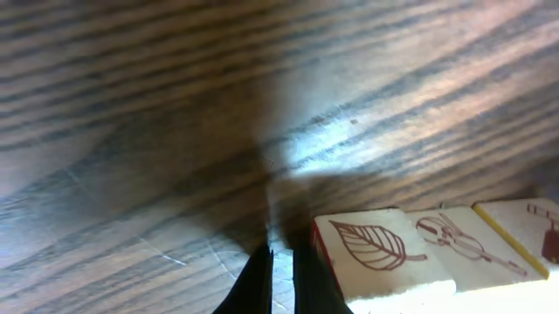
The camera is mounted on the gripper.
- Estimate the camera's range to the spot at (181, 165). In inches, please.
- approximately 2.9 inches
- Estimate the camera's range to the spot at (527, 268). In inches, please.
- approximately 3.1 inches
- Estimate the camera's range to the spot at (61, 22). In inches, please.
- approximately 2.1 inches
